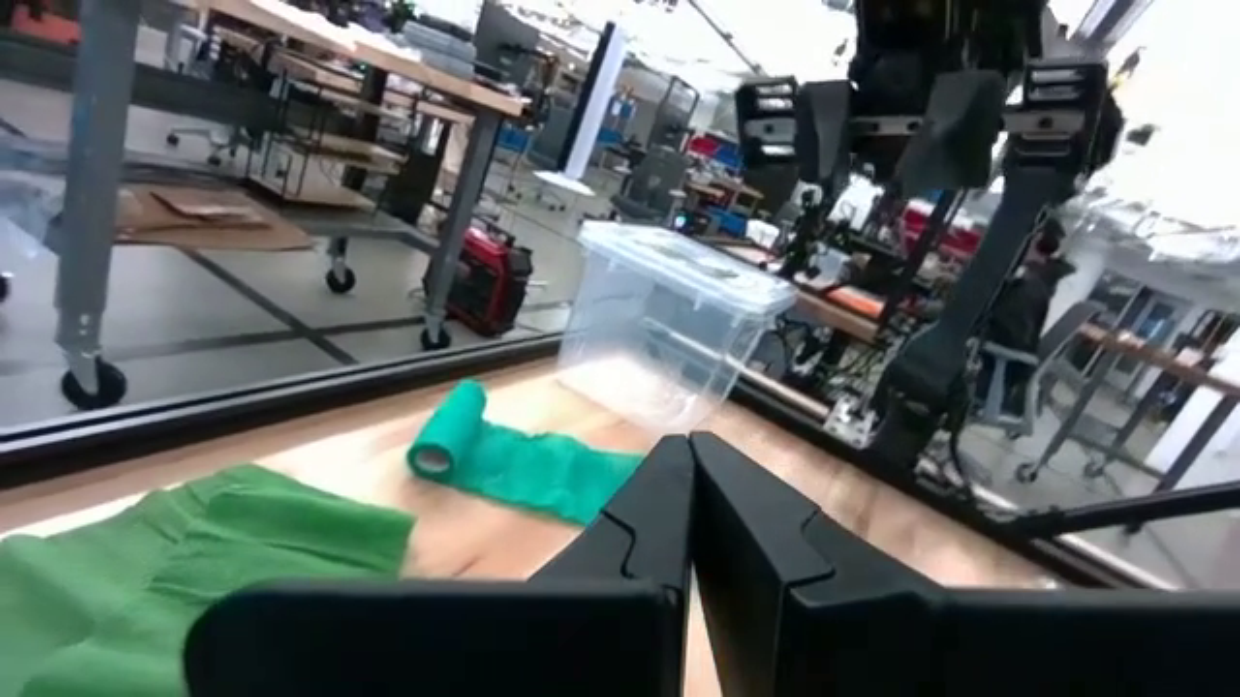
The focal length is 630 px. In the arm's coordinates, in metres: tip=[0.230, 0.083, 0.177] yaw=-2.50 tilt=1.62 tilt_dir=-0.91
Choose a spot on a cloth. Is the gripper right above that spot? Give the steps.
Cloth: pixel (109, 587)
Spot straight below the gripper: below the image
Error right in the image: about -0.170 m
Error up in the image: about 0.121 m
Image right, in the arm's axes = (cos(yaw), sin(yaw)) = (cos(-2.50), sin(-2.50)) = (-0.801, -0.598)
Image up, in the arm's axes = (-sin(yaw), cos(yaw)) = (0.598, -0.801)
Move = error right * image right + error up * image up = -0.170 * (-0.801, -0.598) + 0.121 * (0.598, -0.801) = (0.209, 0.005) m
Goal = tip + move = (0.230, 0.083) + (0.209, 0.005) = (0.439, 0.088) m
Distance to move = sqrt(0.209^2 + 0.005^2) = 0.209 m
Lined up (within 0.02 m)? 0.209 >= 0.02, so no
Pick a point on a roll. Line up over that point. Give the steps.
Roll: pixel (440, 452)
Spot straight below the gripper: below the image
Error right in the image: about -0.078 m
Error up in the image: about 0.287 m
Image right, in the arm's axes = (cos(yaw), sin(yaw)) = (cos(-2.50), sin(-2.50)) = (-0.801, -0.598)
Image up, in the arm's axes = (-sin(yaw), cos(yaw)) = (0.598, -0.801)
Move = error right * image right + error up * image up = -0.078 * (-0.801, -0.598) + 0.287 * (0.598, -0.801) = (0.234, -0.183) m
Goal = tip + move = (0.230, 0.083) + (0.234, -0.183) = (0.464, -0.100) m
Distance to move = sqrt(0.234^2 + (-0.183)^2) = 0.297 m
Already lined up (within 0.02 m)? 0.297 >= 0.02, so no
